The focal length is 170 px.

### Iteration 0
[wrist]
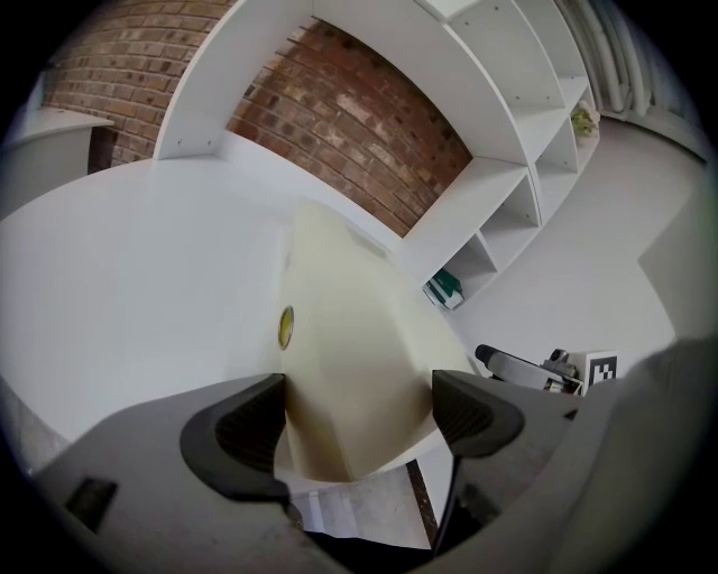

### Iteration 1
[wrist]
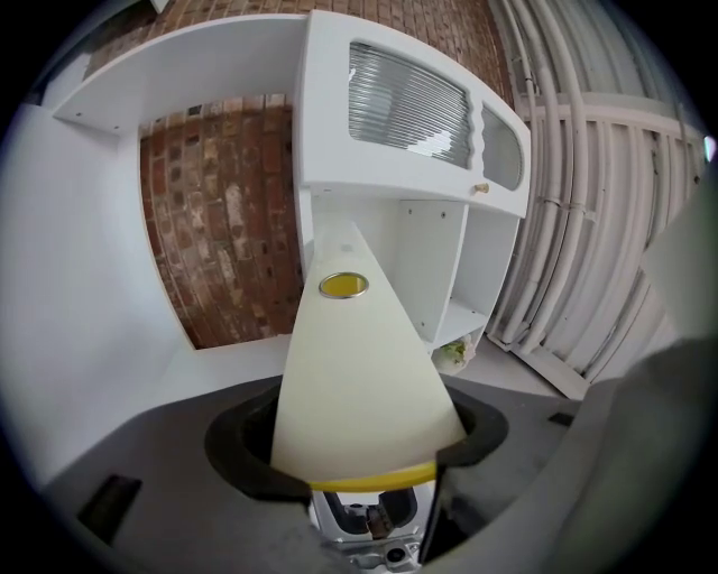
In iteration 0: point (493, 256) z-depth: 0.479 meters
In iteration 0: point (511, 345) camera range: 0.559 meters

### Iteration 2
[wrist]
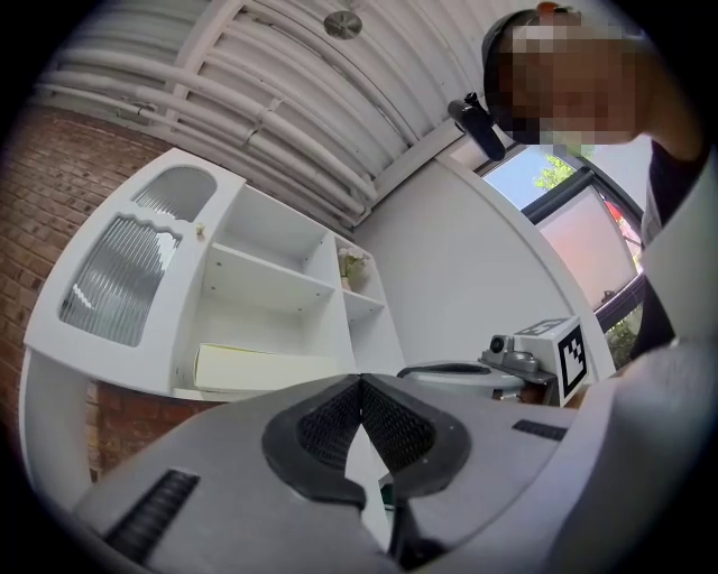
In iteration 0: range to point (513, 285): 0.644 meters
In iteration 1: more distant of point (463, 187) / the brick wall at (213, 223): the brick wall at (213, 223)
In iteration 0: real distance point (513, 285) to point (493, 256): 0.341 meters
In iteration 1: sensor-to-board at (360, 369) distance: 0.085 meters
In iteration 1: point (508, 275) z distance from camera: 1.003 meters
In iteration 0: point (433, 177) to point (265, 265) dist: 0.686 meters
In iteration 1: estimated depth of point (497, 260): 0.519 meters
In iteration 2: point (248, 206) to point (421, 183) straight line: 1.329 meters
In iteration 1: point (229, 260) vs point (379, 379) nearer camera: point (379, 379)
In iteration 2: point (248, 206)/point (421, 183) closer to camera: point (248, 206)
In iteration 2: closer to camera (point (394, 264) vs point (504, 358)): point (504, 358)
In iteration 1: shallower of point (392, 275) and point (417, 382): point (417, 382)
